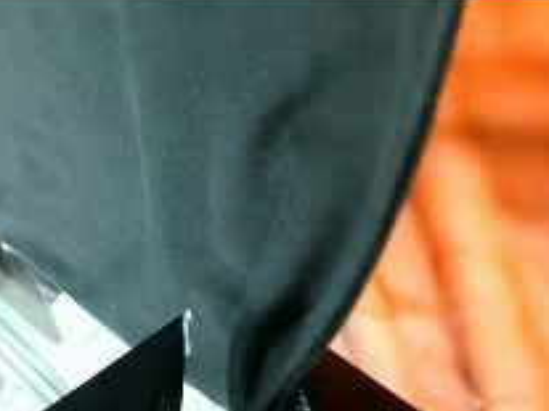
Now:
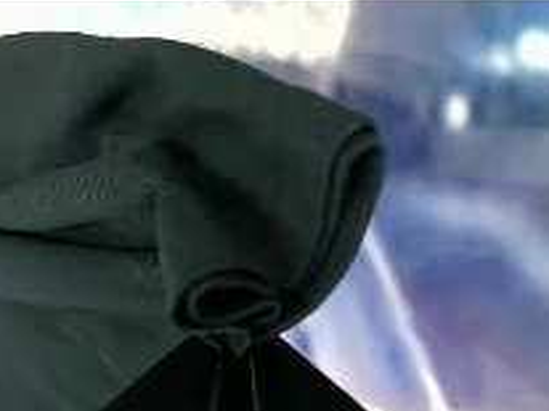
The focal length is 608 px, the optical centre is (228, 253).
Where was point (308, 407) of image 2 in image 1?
on the gripper
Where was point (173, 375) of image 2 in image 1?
on the gripper
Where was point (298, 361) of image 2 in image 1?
on the gripper
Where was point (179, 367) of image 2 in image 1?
on the gripper
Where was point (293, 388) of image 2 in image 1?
on the gripper
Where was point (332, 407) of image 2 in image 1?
on the gripper
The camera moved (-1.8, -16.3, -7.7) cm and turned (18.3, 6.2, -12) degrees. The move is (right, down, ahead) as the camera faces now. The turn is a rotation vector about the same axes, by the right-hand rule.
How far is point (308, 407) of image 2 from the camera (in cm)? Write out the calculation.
Same point in image 1: it moves with the camera, so can't triangulate
Depth by eye: about 13.4 cm
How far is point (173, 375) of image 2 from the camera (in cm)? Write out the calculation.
Same point in image 1: it moves with the camera, so can't triangulate
Depth by eye: about 14.9 cm
